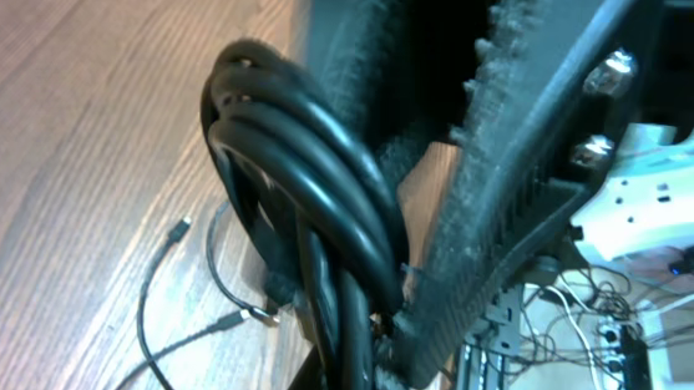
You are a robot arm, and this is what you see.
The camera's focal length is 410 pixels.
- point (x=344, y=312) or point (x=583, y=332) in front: Point (x=344, y=312)
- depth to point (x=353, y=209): 69 mm
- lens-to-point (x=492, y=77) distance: 65 mm
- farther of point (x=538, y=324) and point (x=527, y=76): Point (x=538, y=324)
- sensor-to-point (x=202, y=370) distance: 387 mm
